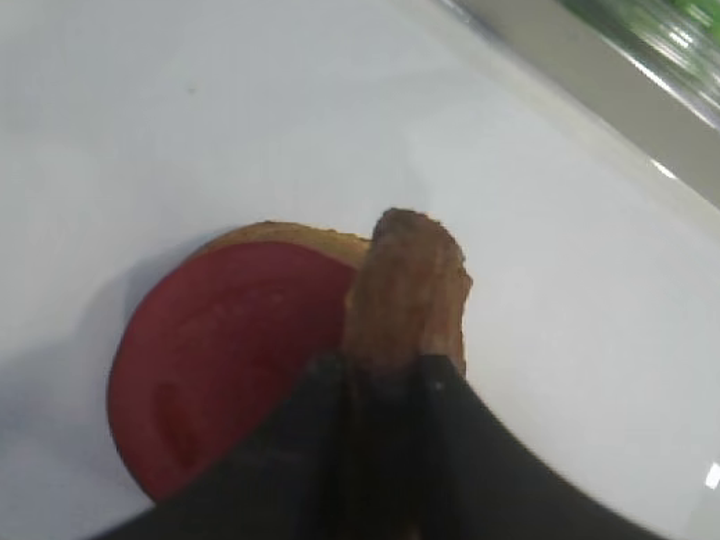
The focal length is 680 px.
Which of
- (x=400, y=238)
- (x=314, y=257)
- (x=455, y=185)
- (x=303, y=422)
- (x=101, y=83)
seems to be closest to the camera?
(x=303, y=422)

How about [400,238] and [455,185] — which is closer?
[400,238]

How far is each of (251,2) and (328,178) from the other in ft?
0.203

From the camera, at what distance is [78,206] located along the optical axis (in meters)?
0.206

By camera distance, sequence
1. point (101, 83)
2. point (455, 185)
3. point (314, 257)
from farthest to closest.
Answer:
1. point (455, 185)
2. point (101, 83)
3. point (314, 257)

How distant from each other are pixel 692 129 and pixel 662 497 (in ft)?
0.421

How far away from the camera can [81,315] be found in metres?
0.204

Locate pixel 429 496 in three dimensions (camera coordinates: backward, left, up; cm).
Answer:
(-9.8, -1.0, -3.3)

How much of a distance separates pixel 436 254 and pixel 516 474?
53 mm

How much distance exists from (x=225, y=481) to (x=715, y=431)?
222 mm

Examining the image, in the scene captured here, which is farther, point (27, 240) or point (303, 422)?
point (27, 240)

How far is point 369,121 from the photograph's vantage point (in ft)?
0.744

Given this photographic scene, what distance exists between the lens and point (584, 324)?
23.6 centimetres

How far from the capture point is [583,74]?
0.233 m

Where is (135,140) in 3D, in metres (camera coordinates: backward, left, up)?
(-0.211, 0.069, 0.040)

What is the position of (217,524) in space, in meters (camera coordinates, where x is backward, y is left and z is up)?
(-0.066, 0.014, -0.024)

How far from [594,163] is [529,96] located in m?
0.034

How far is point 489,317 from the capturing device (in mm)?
229

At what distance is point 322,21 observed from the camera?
22.6 centimetres

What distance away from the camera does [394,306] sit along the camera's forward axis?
0.118 meters

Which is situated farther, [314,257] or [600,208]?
[600,208]

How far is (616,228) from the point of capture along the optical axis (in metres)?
0.242

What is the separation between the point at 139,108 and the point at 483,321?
130mm
